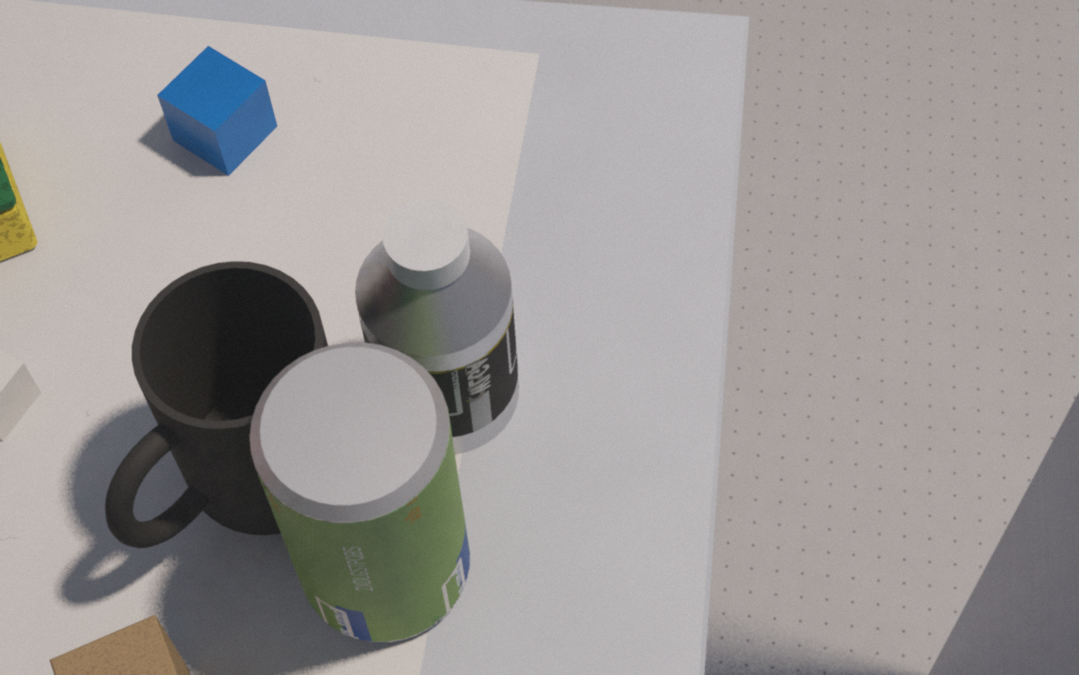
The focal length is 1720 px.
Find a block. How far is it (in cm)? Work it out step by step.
Pixel: (217, 110)
Opposite edges: (180, 73), (256, 147)
Size in pixels = √((256 − 180)² + (147 − 73)²) = 106 px
Actual size ≈ 4.6 cm
Distance from the camera = focal length × actual size ÷ size in pixels = 1720 × 4.6 ÷ 106 = 74.6 cm
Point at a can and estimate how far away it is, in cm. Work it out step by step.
Pixel: (364, 488)
Opposite edges: (270, 507), (458, 478)
Size in pixels = √((458 − 270)² + (507 − 478)²) = 190 px
Actual size ≈ 6.4 cm
Distance from the camera = focal length × actual size ÷ size in pixels = 1720 × 6.4 ÷ 190 = 57.9 cm
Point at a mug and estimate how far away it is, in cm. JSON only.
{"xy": [212, 376], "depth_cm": 68.4}
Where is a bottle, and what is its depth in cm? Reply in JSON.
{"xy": [445, 314], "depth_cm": 61.5}
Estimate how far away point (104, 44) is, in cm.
80.1
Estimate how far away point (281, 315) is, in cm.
65.2
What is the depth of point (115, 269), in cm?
74.0
